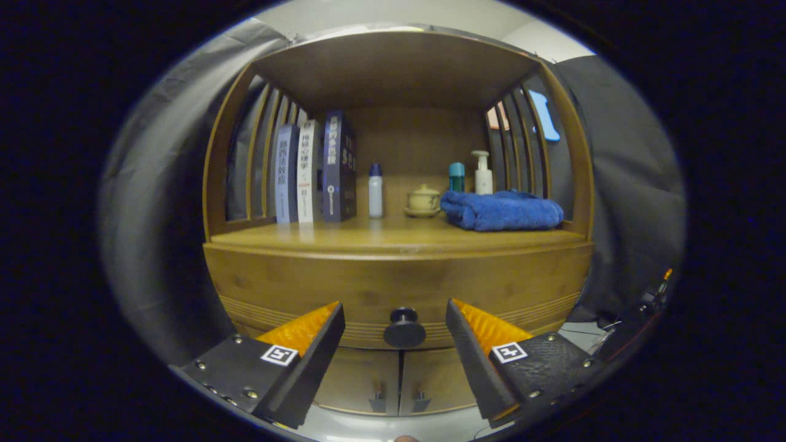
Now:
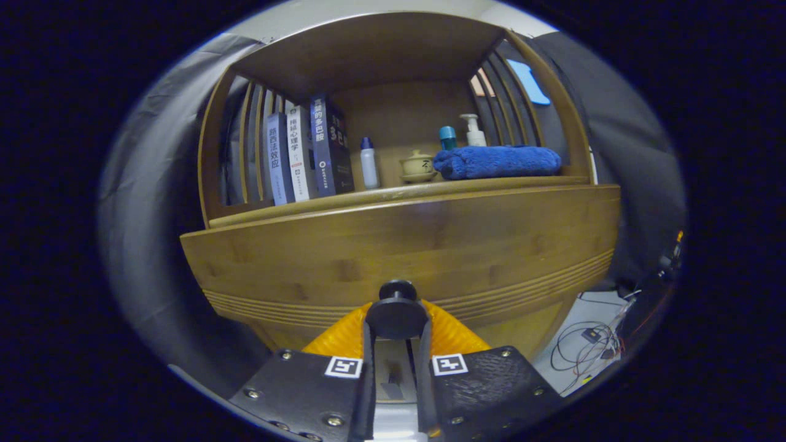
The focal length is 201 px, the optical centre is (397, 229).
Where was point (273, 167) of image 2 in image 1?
[279, 183]
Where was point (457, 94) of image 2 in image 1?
[472, 125]
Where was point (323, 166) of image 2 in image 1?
[331, 191]
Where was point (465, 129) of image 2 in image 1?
[475, 167]
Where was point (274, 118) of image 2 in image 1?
[286, 130]
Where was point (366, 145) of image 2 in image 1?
[375, 172]
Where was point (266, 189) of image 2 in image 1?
[270, 205]
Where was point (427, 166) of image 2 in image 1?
[432, 203]
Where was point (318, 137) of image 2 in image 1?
[330, 160]
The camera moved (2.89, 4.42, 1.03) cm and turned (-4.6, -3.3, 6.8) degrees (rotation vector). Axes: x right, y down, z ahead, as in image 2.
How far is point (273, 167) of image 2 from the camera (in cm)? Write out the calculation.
Same point in image 1: (279, 183)
Lens distortion: too large to triangulate
Depth ≈ 36.2 cm
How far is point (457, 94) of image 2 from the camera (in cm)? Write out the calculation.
Same point in image 1: (472, 125)
Lens distortion: too large to triangulate
Depth ≈ 46.2 cm
